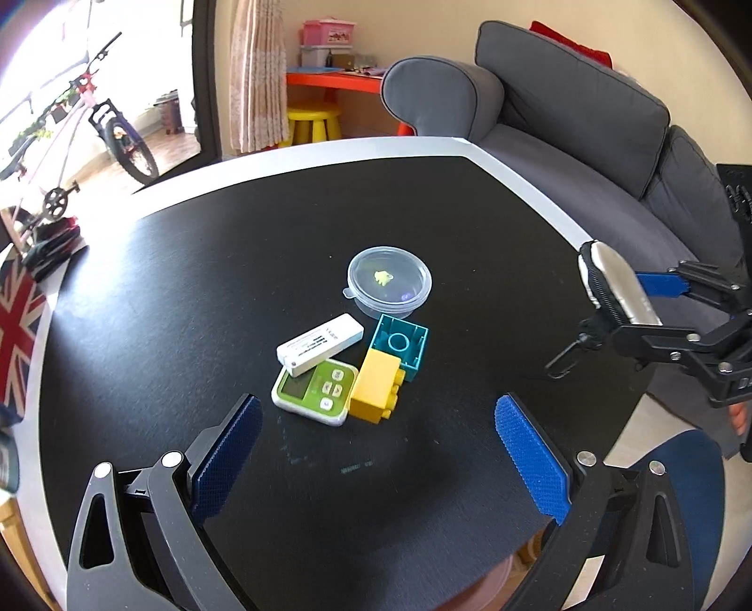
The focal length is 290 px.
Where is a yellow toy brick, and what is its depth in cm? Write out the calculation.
Position in the image: (379, 378)
Edge pixels: (355, 379), (397, 394)
Size in the image = sqrt((397 - 355)^2 + (394 - 379)^2) = 45 px
True size: about 2.3 cm
Distance from the camera = focal length * true size / size in the image = 290 * 2.3 / 45 = 14.8 cm
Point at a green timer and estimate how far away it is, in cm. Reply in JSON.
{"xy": [319, 393], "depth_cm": 16.4}
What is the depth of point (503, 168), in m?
0.434
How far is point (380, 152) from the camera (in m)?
0.391
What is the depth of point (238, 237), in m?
0.245
